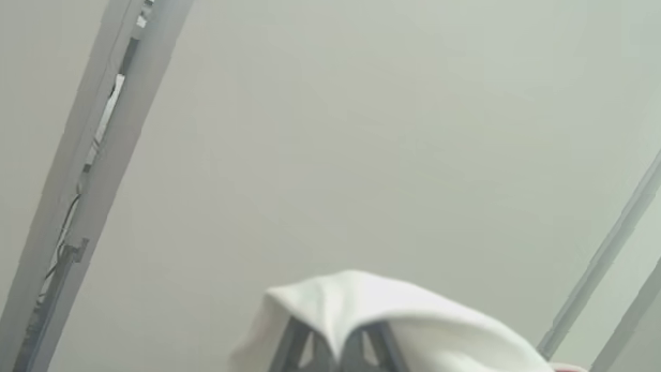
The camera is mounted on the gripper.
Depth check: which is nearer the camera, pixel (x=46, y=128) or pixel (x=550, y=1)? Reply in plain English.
Pixel (x=46, y=128) is closest.
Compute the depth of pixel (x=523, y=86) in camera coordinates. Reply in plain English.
864mm.
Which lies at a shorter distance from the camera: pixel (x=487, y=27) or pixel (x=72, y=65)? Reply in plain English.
I'd say pixel (x=72, y=65).
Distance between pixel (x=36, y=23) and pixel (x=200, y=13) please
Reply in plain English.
They're about 163mm apart.
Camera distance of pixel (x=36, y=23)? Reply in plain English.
Depth: 525mm.
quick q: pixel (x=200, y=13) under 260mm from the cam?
No.
